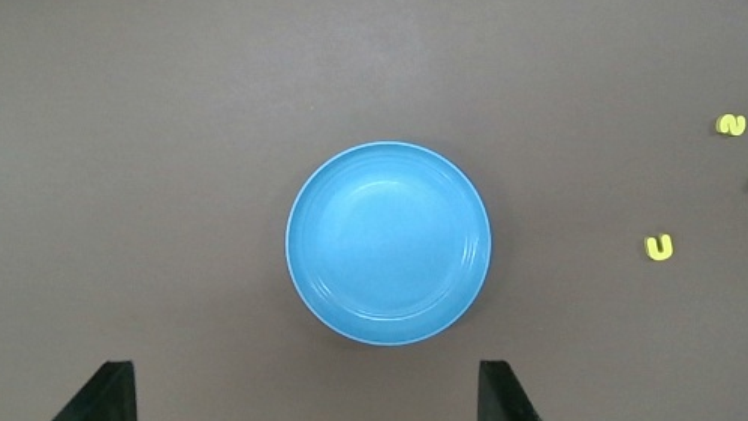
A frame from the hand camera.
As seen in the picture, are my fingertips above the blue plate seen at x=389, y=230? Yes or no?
No
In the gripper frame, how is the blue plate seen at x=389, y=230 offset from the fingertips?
Right by 53 mm, down by 49 mm, forward by 408 mm
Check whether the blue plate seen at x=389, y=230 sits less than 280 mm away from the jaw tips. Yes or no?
No
